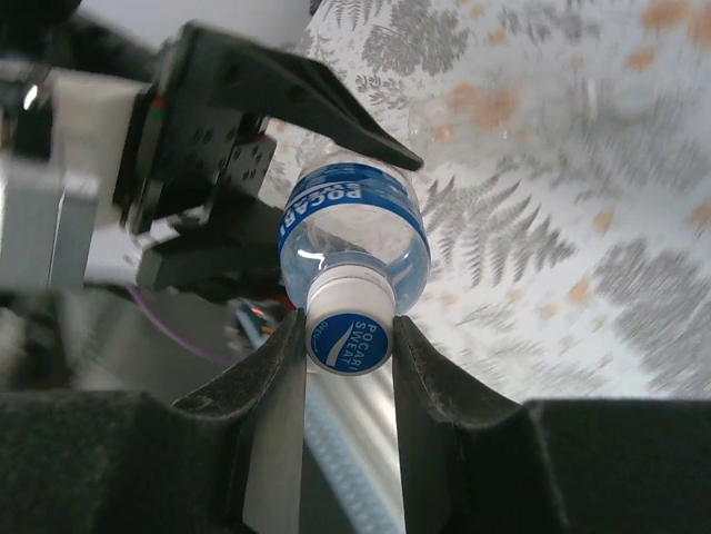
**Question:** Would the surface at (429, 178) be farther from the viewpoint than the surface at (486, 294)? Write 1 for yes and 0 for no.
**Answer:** 1

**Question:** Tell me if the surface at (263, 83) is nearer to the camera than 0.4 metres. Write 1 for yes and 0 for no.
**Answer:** 1

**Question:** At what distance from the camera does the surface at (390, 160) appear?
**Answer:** Roughly 0.214 metres

